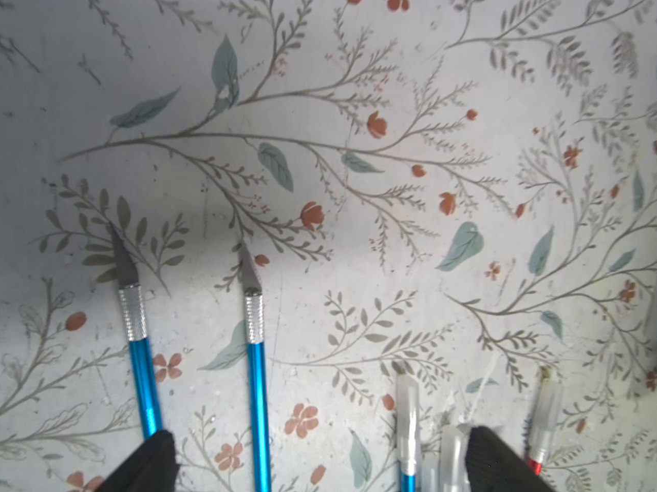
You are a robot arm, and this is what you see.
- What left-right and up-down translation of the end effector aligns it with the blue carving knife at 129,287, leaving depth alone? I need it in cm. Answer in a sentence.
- Aiming the tool tip at the blue carving knife at 129,287 without moving forward requires 7.3 cm left and 1.6 cm up.
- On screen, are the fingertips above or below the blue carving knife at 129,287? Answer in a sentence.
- The fingertips appear below the blue carving knife at 129,287 in the image.
